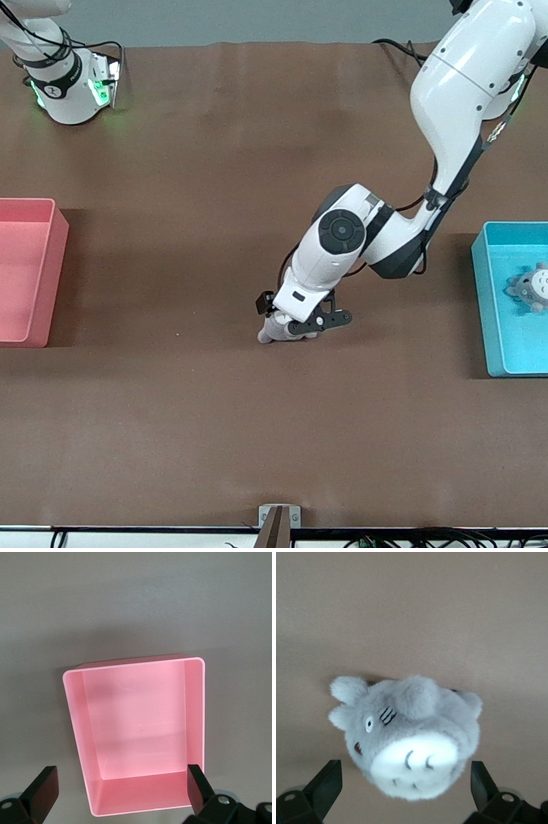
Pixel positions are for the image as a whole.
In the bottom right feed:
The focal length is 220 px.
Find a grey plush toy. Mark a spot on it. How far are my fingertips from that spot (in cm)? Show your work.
Where the fingertips would meet: pixel (406, 773), depth ~ 16.4 cm
Grey plush toy: pixel (407, 736), depth ~ 11.9 cm
Ahead = object depth - fingertip depth = 11.9 - 16.4 = -4.5 cm
Right of the fingertips ~ 0.3 cm
Down from the fingertips ~ -3.7 cm
Straight-line distance = sqrt(ahead**2 + right**2 + down**2) = sqrt((-4.5)**2 + 0.3**2 + (-3.7)**2) = 5.8 cm
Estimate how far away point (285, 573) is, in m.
0.157
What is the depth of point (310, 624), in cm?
16.5
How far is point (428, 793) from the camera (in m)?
0.131
